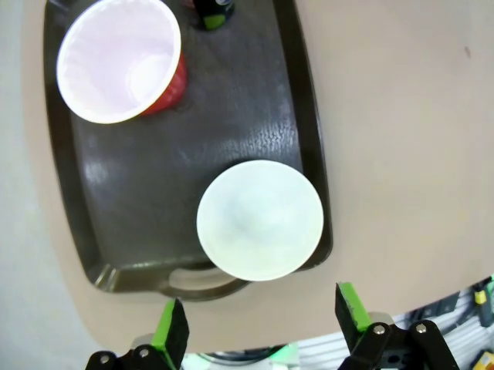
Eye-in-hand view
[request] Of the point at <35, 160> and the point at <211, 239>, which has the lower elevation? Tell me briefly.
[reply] It's the point at <35, 160>.
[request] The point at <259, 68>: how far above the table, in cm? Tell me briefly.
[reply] It's 0.0cm up.
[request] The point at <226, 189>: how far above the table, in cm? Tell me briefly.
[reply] Its height is 5.3cm.
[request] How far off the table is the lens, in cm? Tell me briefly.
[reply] It's 29.0cm up.
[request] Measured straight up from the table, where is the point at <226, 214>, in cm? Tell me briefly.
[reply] It's 5.2cm up.
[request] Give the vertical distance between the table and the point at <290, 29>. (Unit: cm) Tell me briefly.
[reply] Its height is 1.7cm.
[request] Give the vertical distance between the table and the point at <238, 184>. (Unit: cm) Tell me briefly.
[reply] Its height is 5.3cm.
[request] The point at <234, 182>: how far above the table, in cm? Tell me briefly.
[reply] It's 5.3cm up.
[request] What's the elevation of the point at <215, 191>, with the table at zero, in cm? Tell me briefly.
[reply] It's 5.5cm up.
